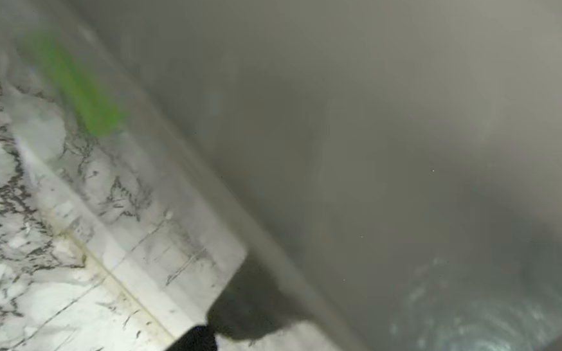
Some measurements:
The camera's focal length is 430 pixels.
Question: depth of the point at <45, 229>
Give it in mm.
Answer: approximately 239 mm

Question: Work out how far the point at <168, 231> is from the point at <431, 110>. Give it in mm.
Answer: approximately 54 mm

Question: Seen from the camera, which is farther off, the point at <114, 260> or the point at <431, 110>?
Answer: the point at <114, 260>

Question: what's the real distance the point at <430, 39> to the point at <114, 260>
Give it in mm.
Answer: approximately 202 mm

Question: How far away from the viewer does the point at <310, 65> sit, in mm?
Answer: approximately 70 mm

